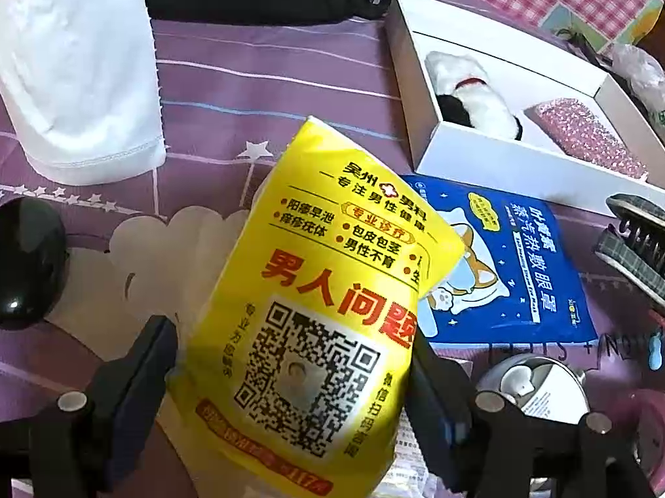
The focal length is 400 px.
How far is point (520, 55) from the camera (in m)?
0.321
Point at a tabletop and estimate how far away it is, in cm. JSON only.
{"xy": [204, 100], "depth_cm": 23.2}
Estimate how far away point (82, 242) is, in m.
0.165
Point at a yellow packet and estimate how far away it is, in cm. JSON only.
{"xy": [316, 322], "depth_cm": 9.3}
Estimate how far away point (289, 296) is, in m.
0.097
